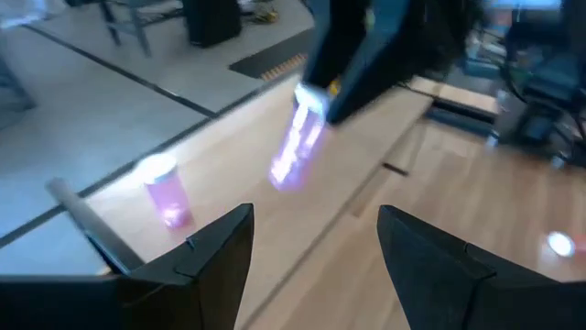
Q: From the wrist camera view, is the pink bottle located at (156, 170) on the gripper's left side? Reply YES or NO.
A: YES
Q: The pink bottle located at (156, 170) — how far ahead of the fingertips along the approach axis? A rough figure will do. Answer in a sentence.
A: Ignoring sideways offset, the pink bottle located at (156, 170) is ahead of the fingertips along the approach axis by 10 cm.
